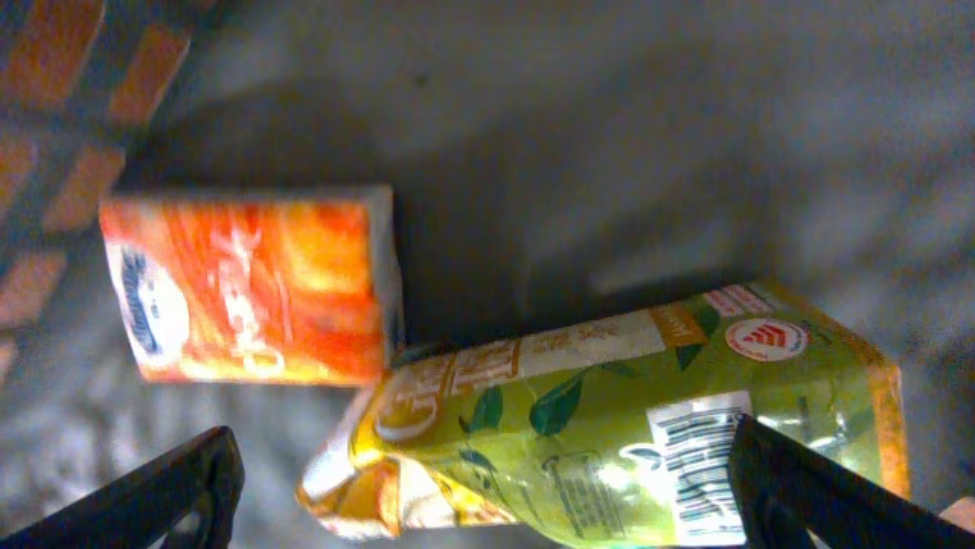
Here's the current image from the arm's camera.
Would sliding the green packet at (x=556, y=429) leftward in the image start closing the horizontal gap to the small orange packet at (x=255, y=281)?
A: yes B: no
A
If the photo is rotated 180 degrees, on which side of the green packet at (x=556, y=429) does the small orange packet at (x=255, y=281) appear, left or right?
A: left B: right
B
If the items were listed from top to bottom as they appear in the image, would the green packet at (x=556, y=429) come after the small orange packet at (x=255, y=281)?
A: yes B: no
A
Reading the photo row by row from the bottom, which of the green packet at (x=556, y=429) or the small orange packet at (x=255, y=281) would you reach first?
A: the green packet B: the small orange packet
A
